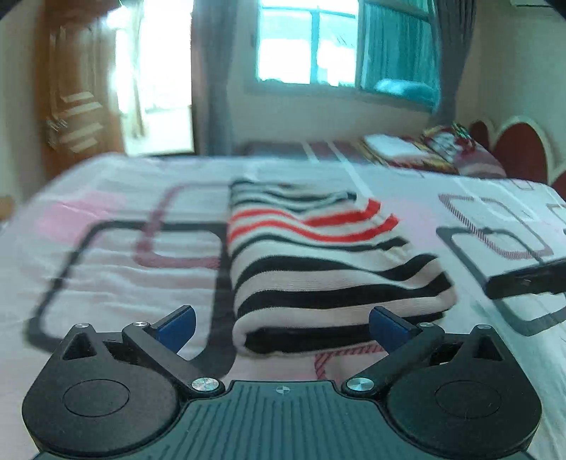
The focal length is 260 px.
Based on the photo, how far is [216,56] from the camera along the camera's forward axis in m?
1.388

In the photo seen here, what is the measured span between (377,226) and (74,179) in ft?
2.100

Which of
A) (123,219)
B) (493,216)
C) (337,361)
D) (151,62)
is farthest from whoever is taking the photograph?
(151,62)

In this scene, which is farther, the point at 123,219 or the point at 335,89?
the point at 335,89

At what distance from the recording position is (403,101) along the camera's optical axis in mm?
1829

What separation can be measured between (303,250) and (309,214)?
10.1 centimetres

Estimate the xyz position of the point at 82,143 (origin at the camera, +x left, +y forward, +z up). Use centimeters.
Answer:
(137.1, 133.2, 69.7)

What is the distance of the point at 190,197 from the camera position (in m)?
0.448

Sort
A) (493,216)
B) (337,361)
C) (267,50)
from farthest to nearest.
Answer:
(267,50)
(493,216)
(337,361)

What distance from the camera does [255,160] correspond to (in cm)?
62.1

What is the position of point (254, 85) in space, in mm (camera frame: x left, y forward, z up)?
(206, 1665, 1157)

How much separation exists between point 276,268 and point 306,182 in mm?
307

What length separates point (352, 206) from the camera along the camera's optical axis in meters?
0.380

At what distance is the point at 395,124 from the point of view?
1.916 metres

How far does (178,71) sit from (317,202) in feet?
8.949

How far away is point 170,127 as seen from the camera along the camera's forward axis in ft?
9.135

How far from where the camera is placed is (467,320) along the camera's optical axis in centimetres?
24.0

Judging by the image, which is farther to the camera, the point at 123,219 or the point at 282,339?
the point at 123,219

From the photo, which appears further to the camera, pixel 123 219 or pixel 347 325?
pixel 123 219

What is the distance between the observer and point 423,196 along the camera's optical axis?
0.510m

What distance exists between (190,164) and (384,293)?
52.7cm

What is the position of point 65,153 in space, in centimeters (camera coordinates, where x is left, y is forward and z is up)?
(137.6, 117.8, 58.1)

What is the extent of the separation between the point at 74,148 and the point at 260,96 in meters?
1.372
